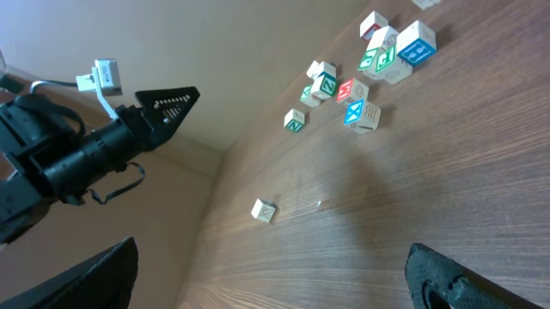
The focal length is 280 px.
If you number the objects in this photo along a horizontal line so that the horse cube at column 354, row 90 gets a larger number than the pale cube at column 264, row 209, do you start counting from the left or right? Return JSON. -> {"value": "left"}
Should a stitched panorama frame go on the left or right edge to reveal more space on the blue-faced cube at column 417, row 44's side of the gripper? Return JSON. -> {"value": "right"}
To carry the pale cube at column 264, row 209 over to the horse cube at column 354, row 90, should the arm head toward the right side of the frame? Return JSON. -> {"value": "yes"}
If this image is rotated 90 degrees counterclockwise, would the blue-faced cube at column 417, row 44 end up below or above the gripper? Return JSON. -> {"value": "above"}
